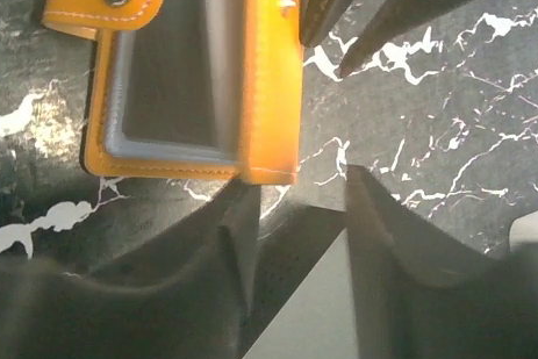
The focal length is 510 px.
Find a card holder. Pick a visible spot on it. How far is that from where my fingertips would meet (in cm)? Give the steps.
Where the fingertips would meet: at (302, 174), depth ~ 14.9 cm
Card holder: at (124, 2), depth ~ 14.2 cm
Ahead = object depth - fingertip depth = 14.2 - 14.9 = -0.7 cm
Right of the fingertips ~ -5.0 cm
Down from the fingertips ~ -4.9 cm
Straight-line distance = sqrt(ahead**2 + right**2 + down**2) = sqrt((-0.7)**2 + (-5.0)**2 + (-4.9)**2) = 7.0 cm
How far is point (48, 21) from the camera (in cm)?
14.9
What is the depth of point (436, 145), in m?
0.263
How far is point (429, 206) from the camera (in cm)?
25.8
